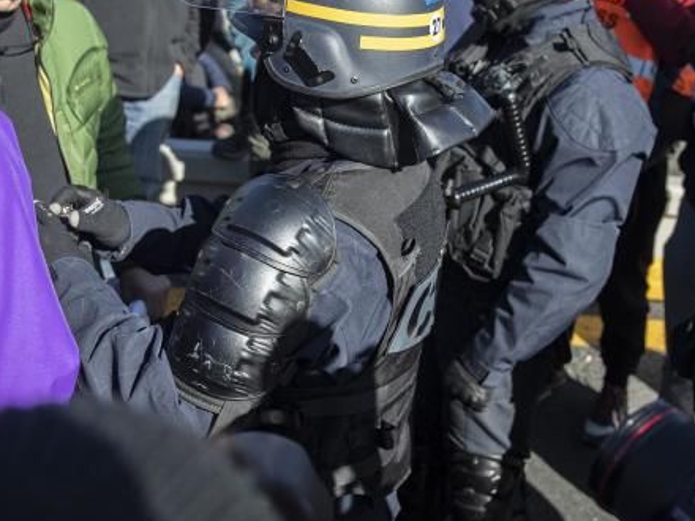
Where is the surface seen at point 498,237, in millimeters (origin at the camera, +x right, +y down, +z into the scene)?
(447, -68, 2933)

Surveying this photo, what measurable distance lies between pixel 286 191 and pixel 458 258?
121cm

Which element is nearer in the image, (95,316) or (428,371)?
(95,316)

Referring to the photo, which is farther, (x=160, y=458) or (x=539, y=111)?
(x=539, y=111)

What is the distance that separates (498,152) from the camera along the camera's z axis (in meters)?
2.99

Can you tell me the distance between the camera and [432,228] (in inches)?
92.8

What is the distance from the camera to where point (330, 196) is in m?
2.14

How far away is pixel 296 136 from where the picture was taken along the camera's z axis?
7.90 ft

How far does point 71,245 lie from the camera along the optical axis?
2.57 meters

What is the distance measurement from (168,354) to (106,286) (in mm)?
337

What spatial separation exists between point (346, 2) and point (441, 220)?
0.58 metres

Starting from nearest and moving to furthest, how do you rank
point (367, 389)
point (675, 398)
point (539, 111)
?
point (367, 389)
point (539, 111)
point (675, 398)

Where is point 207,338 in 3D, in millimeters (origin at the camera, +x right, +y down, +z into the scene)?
(-265, 148, 1850)

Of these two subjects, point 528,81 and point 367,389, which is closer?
point 367,389

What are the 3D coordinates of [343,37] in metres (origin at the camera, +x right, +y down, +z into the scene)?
(-0.01, -0.52, 2.27)

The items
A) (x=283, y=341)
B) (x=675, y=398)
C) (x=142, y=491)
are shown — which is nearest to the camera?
(x=142, y=491)

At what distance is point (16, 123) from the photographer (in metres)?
2.77

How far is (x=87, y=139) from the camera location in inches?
120

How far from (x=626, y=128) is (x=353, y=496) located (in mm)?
1267

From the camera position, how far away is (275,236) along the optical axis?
1.86m

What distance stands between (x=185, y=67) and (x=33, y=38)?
242 cm

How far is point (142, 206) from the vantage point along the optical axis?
8.94 ft

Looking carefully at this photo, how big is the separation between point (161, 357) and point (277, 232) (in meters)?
0.34
